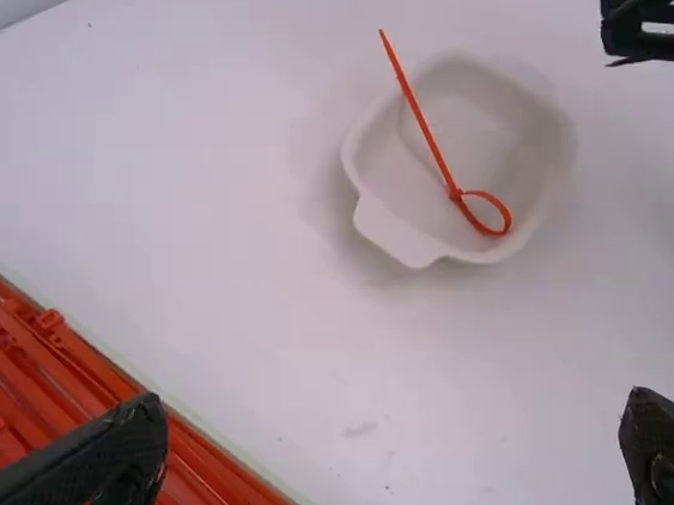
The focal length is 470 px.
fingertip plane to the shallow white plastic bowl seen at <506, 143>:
333 mm
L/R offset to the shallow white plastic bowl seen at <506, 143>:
Right 98 mm
